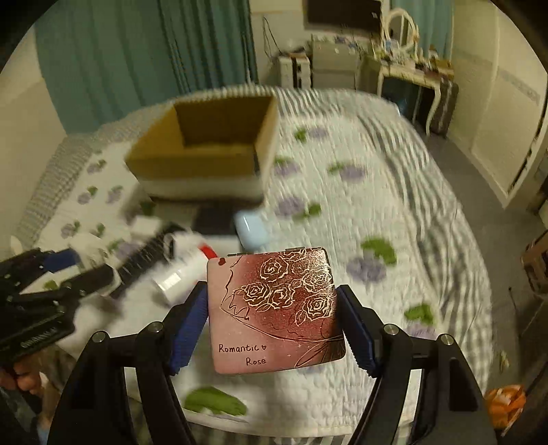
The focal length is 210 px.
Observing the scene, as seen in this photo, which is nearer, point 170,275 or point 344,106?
point 170,275

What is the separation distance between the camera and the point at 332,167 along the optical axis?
0.34m

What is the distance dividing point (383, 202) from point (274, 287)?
0.23 m

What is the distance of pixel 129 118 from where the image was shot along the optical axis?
58.6 centimetres

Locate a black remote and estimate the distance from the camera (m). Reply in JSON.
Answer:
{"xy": [143, 257], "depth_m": 0.249}

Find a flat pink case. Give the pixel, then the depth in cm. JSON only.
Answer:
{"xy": [277, 308], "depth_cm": 9.7}

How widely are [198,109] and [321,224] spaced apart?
0.33 meters

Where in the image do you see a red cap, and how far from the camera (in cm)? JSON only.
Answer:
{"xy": [209, 252], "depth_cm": 22.9}

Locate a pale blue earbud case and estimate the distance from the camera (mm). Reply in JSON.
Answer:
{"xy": [251, 228], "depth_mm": 269}

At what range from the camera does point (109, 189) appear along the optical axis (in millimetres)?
395

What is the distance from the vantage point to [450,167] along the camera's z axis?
1.35 meters

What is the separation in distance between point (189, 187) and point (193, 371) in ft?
0.81

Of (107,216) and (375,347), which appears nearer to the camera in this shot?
(375,347)

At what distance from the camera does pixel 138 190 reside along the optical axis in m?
0.37

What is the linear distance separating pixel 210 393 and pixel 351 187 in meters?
0.31

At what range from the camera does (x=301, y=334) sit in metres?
0.09

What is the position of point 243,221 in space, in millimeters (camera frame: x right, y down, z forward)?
(-38, -10, 268)

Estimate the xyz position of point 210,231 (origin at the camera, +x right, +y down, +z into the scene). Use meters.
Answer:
(-0.085, 0.002, 0.274)

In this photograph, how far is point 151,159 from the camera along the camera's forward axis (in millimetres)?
250

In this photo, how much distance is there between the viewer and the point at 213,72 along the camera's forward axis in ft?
5.89

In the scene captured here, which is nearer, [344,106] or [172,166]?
[172,166]
